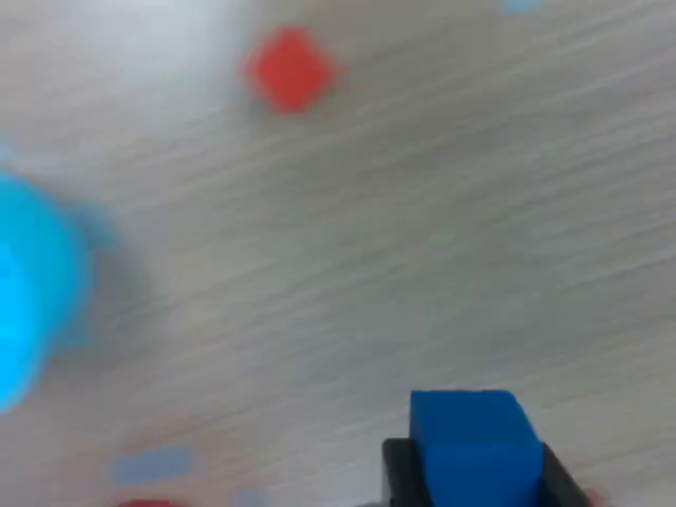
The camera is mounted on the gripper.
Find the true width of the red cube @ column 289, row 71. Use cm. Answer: 2.8
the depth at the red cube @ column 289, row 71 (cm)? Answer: 25.0
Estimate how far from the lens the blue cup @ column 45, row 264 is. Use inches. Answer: 10.4
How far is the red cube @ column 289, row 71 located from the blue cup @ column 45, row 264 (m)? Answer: 0.125
